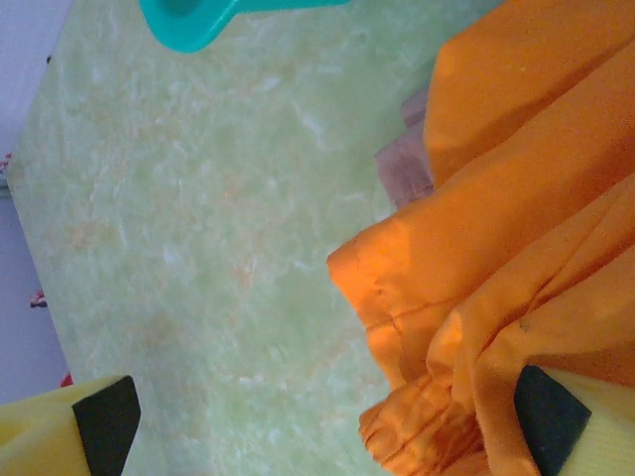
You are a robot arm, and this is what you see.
[request] Checking: how far is the point at (392,49) from the point at (100,69) in cm? A rough figure will do. Reply in plain English.
[reply] The straight-line distance between the point at (392,49) and the point at (100,69) is 36 cm.
[request] From this vantage point, how far off is the point at (410,277) in cm? A rough figure will do. Reply in plain English.
[reply] The depth of the point at (410,277) is 14 cm.
[request] I need to know which is nearer the camera, the point at (615,44) or the point at (106,361). Reply in plain English.
[reply] Between the point at (615,44) and the point at (106,361), the one closer to the camera is the point at (615,44).
[request] Tell me the distance between the camera and the point at (100,69). Answer in cm. A rough figure will do. Reply in plain English.
[reply] The distance from the camera to the point at (100,69) is 42 cm.
[request] Find the depth of the point at (455,419). Answer in cm. A rough figure will do. Reply in plain English.
[reply] The distance between the camera and the point at (455,419) comes out to 11 cm.
[request] Would the point at (346,205) be more than 16 cm from the camera in this shot?
[reply] Yes
